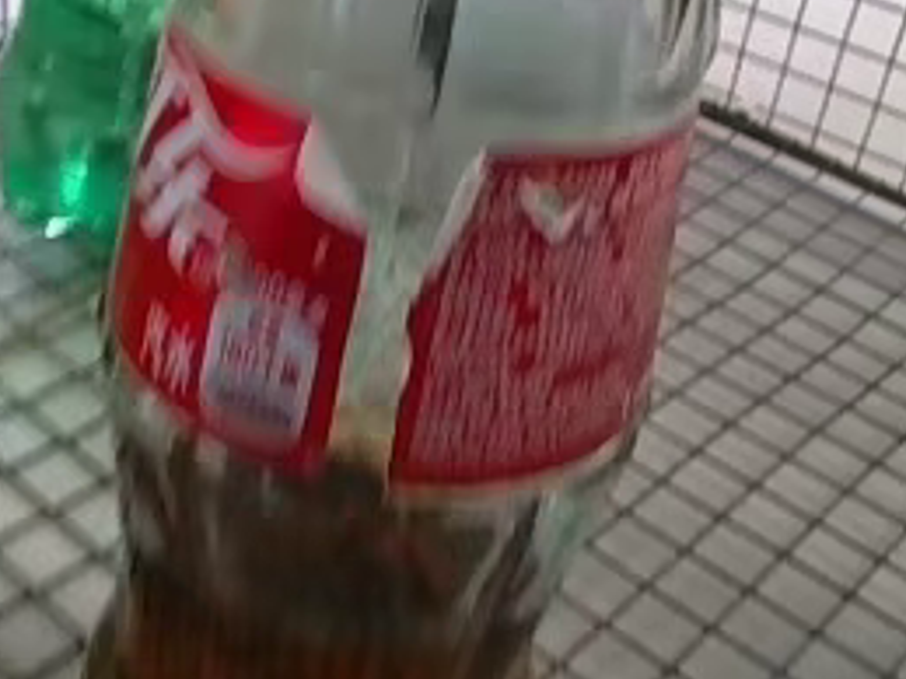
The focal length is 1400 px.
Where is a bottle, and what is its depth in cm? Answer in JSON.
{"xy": [397, 250], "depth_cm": 11.5}
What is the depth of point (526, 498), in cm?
13.0
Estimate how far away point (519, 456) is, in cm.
12.6
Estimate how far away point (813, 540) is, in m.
0.242
